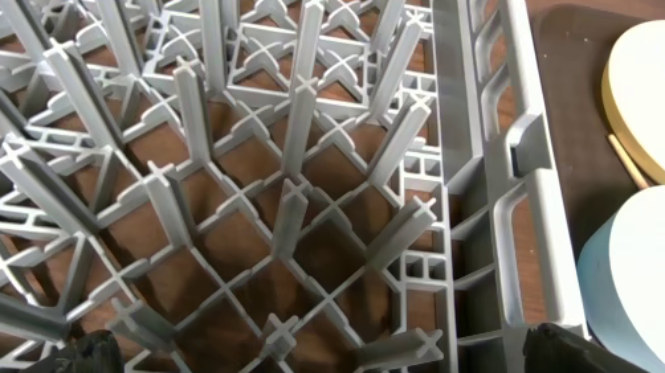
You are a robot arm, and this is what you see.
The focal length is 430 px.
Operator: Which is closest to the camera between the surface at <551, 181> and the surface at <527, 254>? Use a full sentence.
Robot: Between the surface at <551, 181> and the surface at <527, 254>, the one closer to the camera is the surface at <551, 181>.
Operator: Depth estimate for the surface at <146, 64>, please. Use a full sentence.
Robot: In this image, the depth of the surface at <146, 64> is roughly 28.1 centimeters.
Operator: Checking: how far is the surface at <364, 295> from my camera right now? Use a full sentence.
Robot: The scene depth at the surface at <364, 295> is 25.2 centimeters.
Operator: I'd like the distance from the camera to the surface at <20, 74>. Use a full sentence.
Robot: The camera sees the surface at <20, 74> at a depth of 26.5 centimeters.
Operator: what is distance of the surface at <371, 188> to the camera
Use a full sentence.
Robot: From the viewpoint of this photo, the surface at <371, 188> is 27.9 centimeters away.
